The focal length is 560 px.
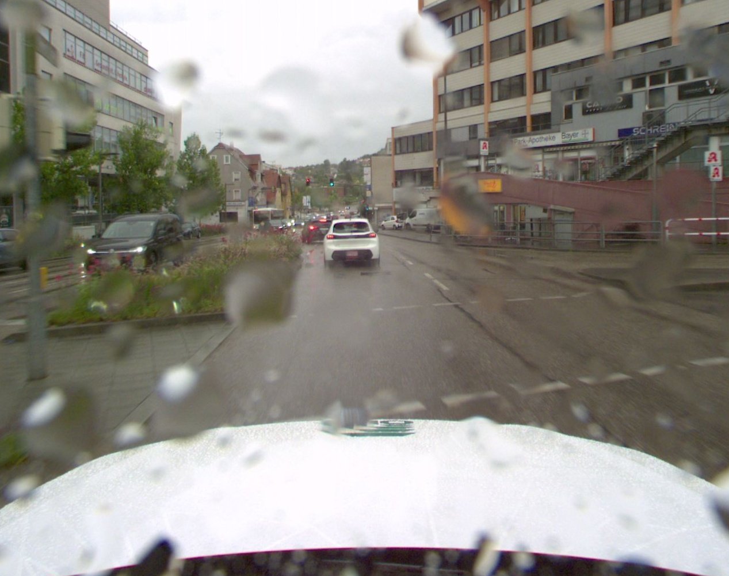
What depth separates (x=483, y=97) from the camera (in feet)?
179

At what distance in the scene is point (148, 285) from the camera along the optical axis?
28.4ft

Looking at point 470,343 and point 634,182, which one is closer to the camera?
point 470,343

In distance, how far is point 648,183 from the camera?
2485cm

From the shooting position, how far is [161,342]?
27.5 ft

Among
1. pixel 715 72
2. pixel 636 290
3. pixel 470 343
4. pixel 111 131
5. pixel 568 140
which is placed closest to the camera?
pixel 470 343

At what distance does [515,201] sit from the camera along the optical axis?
91.6 ft

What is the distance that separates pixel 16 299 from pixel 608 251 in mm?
17842

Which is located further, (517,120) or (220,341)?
(517,120)

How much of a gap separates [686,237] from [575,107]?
17.7m

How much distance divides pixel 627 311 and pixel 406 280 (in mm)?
5341

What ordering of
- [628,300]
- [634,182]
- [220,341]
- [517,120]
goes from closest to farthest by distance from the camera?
[220,341] → [628,300] → [634,182] → [517,120]

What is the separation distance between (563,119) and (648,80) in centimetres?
619

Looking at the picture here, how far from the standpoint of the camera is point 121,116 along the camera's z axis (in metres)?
54.6

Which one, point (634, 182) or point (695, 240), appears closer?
point (695, 240)

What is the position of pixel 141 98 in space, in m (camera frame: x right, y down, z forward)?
(-24.54, -20.58, 59.01)

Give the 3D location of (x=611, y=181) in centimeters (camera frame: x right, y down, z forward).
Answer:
(1186, -507, 2629)

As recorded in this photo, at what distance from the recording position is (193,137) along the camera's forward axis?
67799 millimetres

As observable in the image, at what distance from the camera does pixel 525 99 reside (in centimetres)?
4658

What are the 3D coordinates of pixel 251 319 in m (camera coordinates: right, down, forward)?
(-1.73, 0.44, 8.74)

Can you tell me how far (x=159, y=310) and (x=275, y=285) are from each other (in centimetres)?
440

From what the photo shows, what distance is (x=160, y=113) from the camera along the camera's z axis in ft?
214

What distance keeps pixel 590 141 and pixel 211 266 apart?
1201 inches
